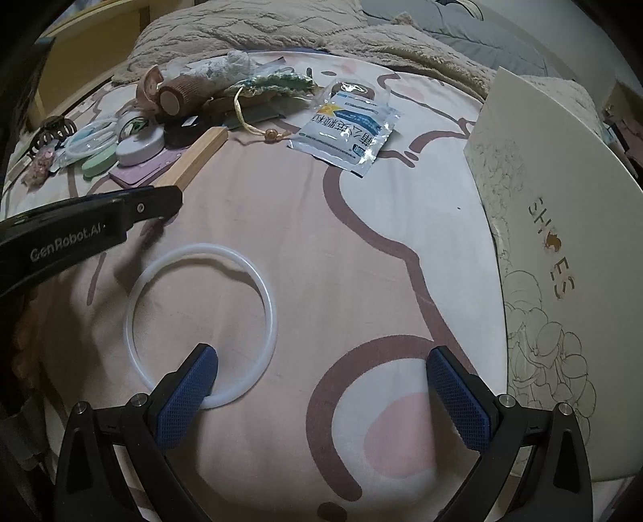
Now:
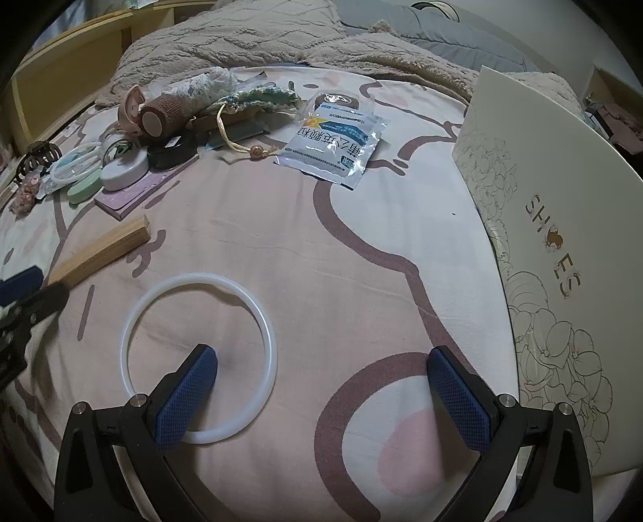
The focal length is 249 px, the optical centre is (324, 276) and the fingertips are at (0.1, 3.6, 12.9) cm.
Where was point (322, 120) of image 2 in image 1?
[337, 108]
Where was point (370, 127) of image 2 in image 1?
[384, 118]
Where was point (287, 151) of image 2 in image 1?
[301, 135]
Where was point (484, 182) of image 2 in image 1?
[491, 180]
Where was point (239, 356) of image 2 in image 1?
[240, 329]
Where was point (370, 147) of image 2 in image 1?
[382, 137]
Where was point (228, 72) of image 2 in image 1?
[247, 56]
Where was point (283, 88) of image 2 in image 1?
[301, 75]
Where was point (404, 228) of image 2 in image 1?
[408, 218]
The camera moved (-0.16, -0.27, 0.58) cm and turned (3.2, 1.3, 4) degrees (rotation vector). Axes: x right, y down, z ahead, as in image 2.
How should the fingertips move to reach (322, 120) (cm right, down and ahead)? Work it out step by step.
Match in image 1: (337, 108)
Lens distortion: too large to triangulate
Depth: about 18.3 cm
Right of the camera: about -0.1 cm
Down from the camera: about -13.4 cm
Offset = (right, down, depth) - fingertips = (-0.1, -13.4, 18.3) - (0.1, 3.6, 12.9) = (-0.2, -17.0, 5.4) cm
Between the fingers? no
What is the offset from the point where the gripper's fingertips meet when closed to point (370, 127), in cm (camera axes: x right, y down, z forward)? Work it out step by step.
Match in image 1: (384, 118)
Lens distortion: too large to triangulate
Depth: about 18.2 cm
Right of the camera: about 4.0 cm
Down from the camera: about -12.7 cm
Offset = (right, down, depth) - fingertips = (4.0, -12.7, 18.2) - (0.1, 3.6, 12.9) = (3.9, -16.3, 5.3) cm
Between the fingers? no
